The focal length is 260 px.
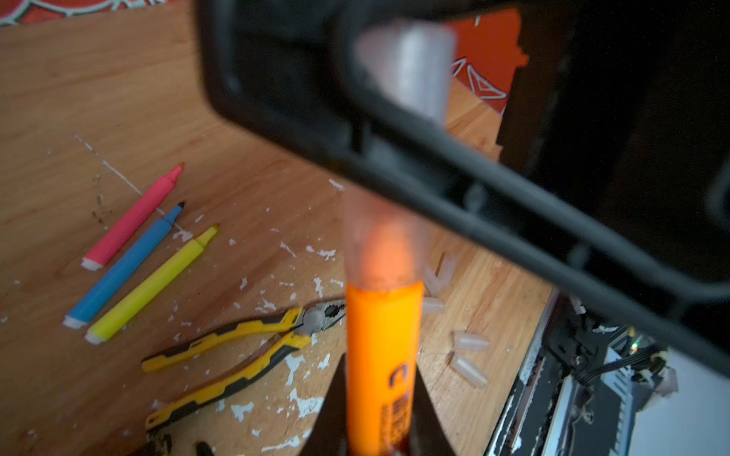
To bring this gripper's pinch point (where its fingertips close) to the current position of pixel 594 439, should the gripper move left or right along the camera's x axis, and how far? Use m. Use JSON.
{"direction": "right", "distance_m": 0.239}

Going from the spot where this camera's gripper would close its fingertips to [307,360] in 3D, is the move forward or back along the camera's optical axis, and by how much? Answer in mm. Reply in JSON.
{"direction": "forward", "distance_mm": 145}

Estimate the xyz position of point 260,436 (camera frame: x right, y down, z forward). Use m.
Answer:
(-0.090, 0.165, 0.207)

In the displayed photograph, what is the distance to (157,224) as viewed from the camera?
9.78 inches

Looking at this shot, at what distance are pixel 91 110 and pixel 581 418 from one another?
2.107 feet

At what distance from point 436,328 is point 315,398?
13.9 centimetres

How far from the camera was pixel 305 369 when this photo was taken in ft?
0.775

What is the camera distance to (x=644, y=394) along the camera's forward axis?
12.32 inches

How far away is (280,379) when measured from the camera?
228mm

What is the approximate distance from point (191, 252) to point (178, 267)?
0.016 m

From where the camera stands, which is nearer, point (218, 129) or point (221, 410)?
point (221, 410)

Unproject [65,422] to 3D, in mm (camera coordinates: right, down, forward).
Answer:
(-220, 137, 185)

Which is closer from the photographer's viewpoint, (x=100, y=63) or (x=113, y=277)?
(x=113, y=277)

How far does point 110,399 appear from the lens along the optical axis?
196 millimetres

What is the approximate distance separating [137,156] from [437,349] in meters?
0.386

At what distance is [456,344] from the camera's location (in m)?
0.279

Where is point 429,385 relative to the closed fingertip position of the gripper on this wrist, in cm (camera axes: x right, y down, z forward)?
(5.9, 10.5, 16.3)

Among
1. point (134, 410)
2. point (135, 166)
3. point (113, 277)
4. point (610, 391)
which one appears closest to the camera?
point (134, 410)

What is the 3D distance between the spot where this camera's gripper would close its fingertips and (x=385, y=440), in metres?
0.036

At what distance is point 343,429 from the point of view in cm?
6.5

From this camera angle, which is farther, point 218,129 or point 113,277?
point 218,129

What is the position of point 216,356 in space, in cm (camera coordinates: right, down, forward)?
(-13.6, 11.3, 22.4)

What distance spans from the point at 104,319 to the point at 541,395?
1.396 ft

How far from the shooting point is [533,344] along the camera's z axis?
12.11 inches

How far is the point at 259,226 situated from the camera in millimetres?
286

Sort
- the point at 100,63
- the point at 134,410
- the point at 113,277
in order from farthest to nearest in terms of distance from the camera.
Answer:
the point at 100,63 > the point at 113,277 > the point at 134,410

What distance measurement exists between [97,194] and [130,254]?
0.276 feet
